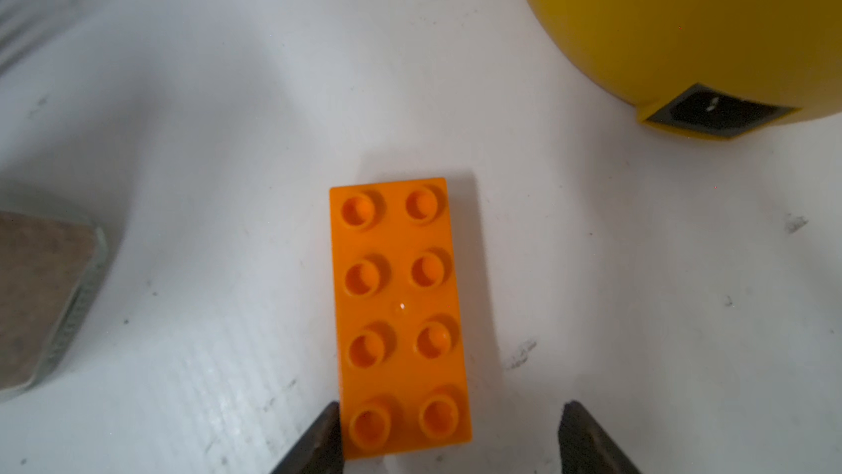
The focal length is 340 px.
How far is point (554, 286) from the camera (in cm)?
11.0
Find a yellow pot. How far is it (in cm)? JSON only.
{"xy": [701, 13], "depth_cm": 7.7}
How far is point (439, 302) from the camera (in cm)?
8.6
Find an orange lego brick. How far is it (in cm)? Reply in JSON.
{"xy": [402, 312], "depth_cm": 8.5}
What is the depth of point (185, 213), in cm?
10.4
